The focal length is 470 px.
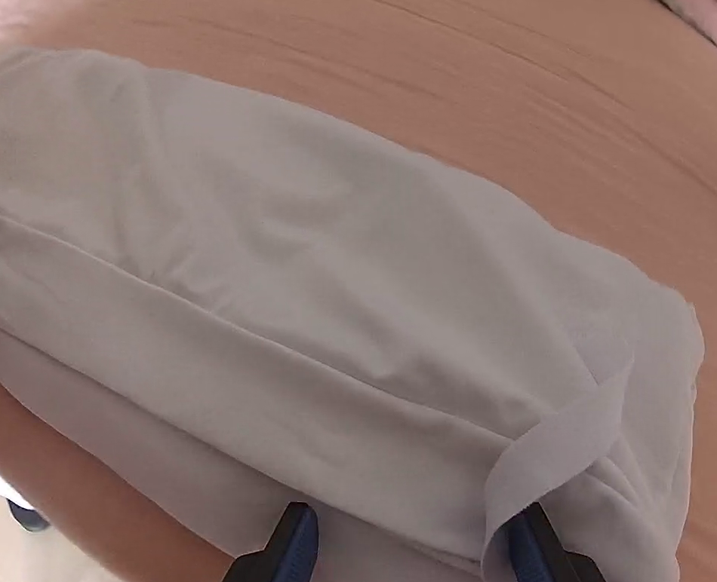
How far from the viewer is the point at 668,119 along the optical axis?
0.945 feet

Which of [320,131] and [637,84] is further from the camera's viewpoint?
[637,84]

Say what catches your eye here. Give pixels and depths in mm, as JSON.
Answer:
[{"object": "loose strip", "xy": [561, 440], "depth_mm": 101}]

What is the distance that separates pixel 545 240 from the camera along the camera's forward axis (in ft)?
0.52

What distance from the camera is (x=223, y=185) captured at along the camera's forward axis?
164 millimetres

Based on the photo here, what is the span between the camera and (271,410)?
0.12 meters

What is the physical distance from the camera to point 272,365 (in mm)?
127

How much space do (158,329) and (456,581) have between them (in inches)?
4.45

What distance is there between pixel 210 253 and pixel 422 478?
96 mm

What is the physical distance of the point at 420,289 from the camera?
143mm

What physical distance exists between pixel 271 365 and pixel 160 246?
0.06m

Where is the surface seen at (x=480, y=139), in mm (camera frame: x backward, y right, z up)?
(-233, 61, 83)

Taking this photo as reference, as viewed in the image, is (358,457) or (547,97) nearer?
(358,457)

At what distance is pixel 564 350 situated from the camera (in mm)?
130

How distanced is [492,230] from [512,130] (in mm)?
118

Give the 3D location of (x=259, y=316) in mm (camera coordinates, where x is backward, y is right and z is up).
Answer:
(-134, -29, -7)

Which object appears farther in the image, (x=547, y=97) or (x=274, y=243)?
(x=547, y=97)

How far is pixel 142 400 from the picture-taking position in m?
0.12
